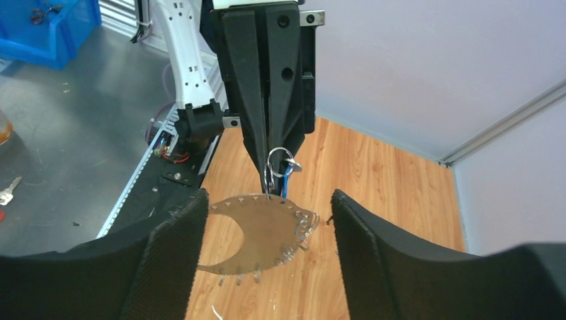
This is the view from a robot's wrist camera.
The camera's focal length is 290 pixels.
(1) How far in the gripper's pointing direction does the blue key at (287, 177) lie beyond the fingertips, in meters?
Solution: 0.032
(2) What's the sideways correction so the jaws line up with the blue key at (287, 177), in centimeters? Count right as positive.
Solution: 1.0
